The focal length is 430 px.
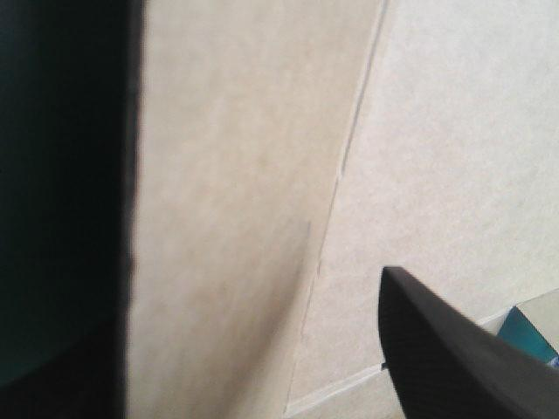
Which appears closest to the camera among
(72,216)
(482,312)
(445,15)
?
(72,216)

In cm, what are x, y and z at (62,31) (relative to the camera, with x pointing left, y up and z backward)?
(3.9, 2.9, -8.0)

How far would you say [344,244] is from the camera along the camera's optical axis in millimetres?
154

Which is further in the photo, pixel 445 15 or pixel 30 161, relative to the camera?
pixel 445 15

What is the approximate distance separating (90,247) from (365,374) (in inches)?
6.08

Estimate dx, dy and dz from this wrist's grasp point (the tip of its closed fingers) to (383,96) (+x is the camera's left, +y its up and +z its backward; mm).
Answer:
(-31, 60, -13)

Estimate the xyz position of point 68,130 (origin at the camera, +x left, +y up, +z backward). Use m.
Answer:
(0.042, 0.012, -0.087)

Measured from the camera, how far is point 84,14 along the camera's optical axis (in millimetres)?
81

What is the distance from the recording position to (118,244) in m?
0.105

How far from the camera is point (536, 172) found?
0.212m

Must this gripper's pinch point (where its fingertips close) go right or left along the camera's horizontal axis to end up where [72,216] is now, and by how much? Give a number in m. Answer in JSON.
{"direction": "left", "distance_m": 0.046}

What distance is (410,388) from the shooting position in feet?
0.322

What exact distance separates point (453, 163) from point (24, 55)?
147mm

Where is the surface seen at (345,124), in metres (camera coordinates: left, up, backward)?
(-0.021, 0.019, -0.128)

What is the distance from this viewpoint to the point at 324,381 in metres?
0.188

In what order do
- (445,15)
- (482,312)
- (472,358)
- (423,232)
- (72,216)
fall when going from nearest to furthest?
1. (472,358)
2. (72,216)
3. (445,15)
4. (423,232)
5. (482,312)

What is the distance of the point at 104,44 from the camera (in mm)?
84

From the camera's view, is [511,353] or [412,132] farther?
[412,132]

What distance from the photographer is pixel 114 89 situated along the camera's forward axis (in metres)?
0.089

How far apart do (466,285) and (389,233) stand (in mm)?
87

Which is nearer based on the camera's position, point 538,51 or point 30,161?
point 30,161

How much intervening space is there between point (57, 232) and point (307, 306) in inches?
3.58

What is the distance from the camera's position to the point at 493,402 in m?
0.062

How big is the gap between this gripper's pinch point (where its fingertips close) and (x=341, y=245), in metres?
0.042

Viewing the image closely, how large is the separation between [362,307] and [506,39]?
0.114 meters

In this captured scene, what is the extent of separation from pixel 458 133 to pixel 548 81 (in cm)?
5.4

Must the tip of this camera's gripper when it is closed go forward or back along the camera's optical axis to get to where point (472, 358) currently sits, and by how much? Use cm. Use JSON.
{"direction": "back", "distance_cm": 4.6}
